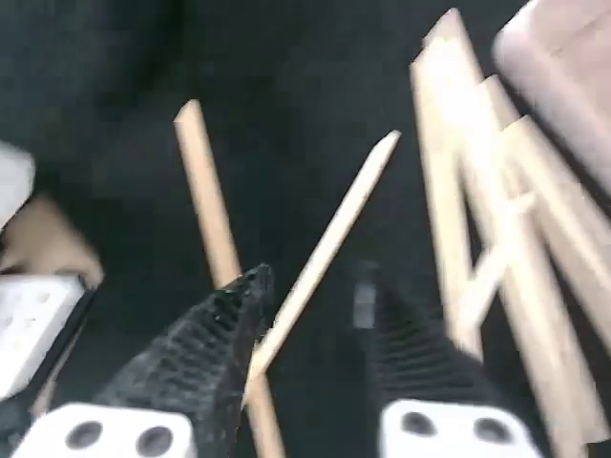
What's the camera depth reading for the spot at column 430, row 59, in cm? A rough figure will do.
19 centimetres.
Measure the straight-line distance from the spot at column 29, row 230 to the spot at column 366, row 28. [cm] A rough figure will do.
17 centimetres.
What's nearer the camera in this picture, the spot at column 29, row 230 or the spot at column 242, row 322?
The spot at column 242, row 322.
